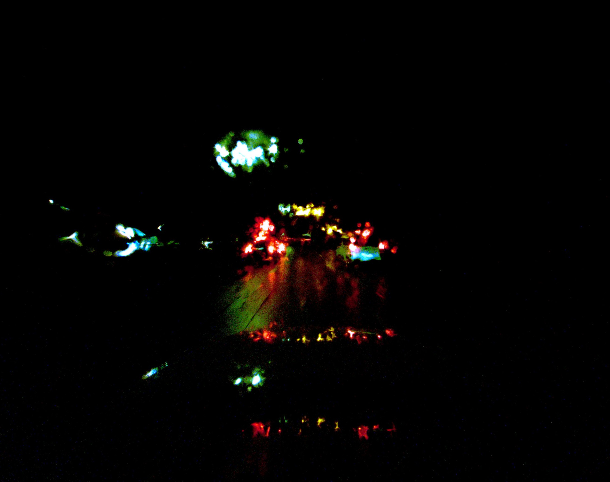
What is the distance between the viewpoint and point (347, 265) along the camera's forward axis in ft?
36.3

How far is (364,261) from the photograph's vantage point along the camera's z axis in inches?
431

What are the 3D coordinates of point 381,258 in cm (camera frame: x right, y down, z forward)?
(347, 91, 1103)

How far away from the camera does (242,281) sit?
27.6ft

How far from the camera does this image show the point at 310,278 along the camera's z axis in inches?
350

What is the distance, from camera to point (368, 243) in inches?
436

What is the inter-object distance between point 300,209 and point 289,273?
29.6m

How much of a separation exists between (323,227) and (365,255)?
200ft

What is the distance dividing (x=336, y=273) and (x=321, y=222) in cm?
6005

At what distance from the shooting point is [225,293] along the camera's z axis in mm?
6710

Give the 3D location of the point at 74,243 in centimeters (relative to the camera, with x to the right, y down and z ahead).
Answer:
(-5199, 93, 5066)

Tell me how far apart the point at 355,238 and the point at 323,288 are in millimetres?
4569

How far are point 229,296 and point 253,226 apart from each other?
23925 millimetres

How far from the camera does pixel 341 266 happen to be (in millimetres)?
11061

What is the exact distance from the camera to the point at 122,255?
20.0 m

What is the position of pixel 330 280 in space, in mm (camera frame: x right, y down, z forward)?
(768, 1472, 8258)

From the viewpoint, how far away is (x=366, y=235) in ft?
36.4
